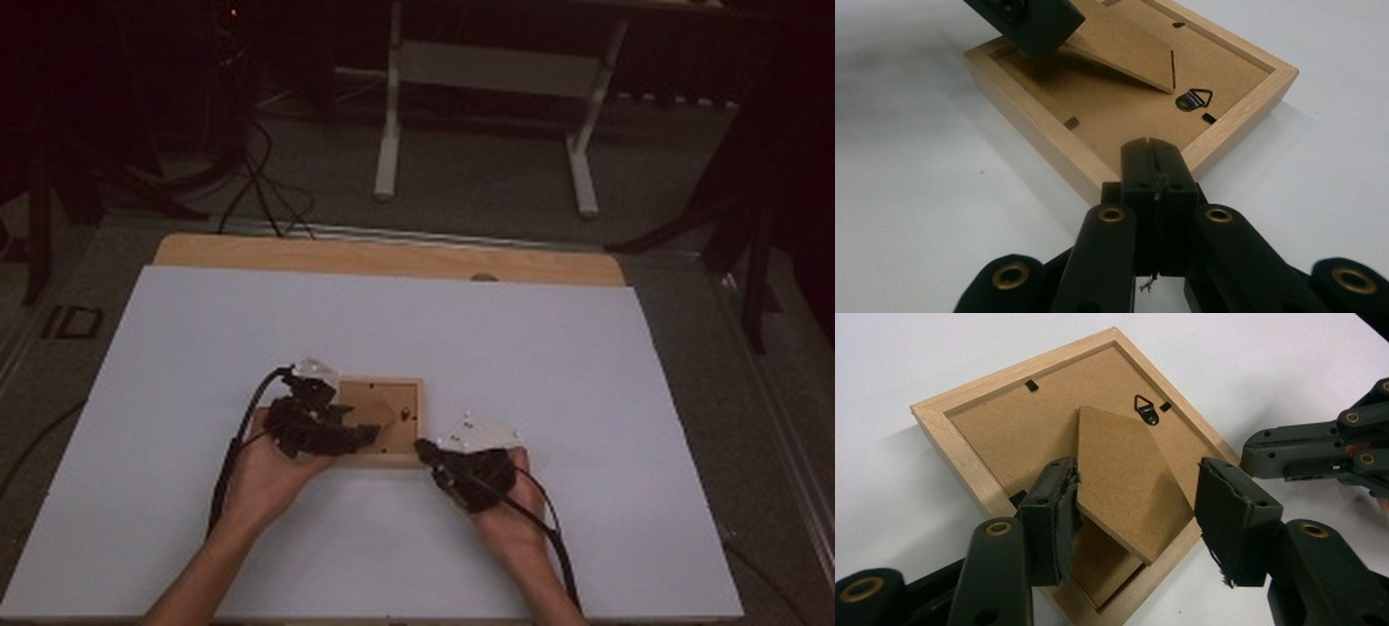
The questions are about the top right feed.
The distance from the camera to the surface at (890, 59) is 7.7 inches.
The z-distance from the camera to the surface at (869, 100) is 6.9 inches.
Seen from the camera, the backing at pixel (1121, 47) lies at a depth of 5.5 inches.
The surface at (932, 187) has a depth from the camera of 5.7 inches.
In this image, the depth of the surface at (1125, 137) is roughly 5.3 inches.
